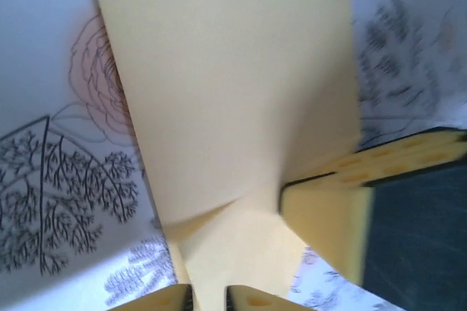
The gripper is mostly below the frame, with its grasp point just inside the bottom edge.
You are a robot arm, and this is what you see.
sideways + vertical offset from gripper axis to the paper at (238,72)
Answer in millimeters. It's 10 millimeters right and 56 millimeters up in the gripper's frame.
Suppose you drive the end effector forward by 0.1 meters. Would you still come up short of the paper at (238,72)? no
